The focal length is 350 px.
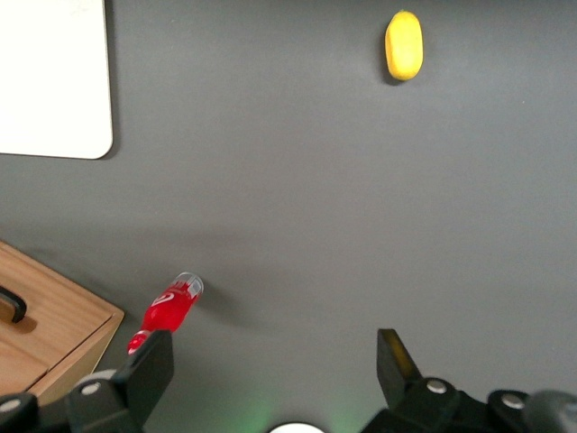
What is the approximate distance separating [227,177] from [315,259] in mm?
196

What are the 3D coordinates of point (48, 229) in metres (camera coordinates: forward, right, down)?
(0.584, -0.415, 0.022)

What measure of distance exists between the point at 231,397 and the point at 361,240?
1.279 ft

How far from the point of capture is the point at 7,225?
0.585 metres

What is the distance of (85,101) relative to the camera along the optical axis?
0.528m

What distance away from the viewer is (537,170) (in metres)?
0.533

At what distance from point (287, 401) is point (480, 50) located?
26.41 inches

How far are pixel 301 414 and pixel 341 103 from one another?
0.567m

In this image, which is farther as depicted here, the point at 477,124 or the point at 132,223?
the point at 132,223

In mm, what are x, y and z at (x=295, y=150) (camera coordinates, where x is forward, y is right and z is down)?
(537, 4, -103)

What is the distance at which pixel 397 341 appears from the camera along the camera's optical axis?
12.3cm

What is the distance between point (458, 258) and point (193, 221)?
1.449ft

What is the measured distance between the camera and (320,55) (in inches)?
19.80

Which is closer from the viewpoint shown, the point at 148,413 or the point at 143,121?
the point at 148,413

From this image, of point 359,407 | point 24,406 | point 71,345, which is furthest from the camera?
point 359,407

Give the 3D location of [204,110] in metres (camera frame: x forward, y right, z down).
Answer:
(0.527, -0.135, -0.162)

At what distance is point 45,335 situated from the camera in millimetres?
485

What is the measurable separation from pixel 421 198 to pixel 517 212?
0.511 ft

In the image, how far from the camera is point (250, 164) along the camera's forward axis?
0.545 m

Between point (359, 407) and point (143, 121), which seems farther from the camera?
point (359, 407)

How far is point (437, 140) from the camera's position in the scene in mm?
527

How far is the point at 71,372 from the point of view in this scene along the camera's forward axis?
0.484m

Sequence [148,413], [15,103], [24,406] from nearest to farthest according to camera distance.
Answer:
[24,406]
[148,413]
[15,103]
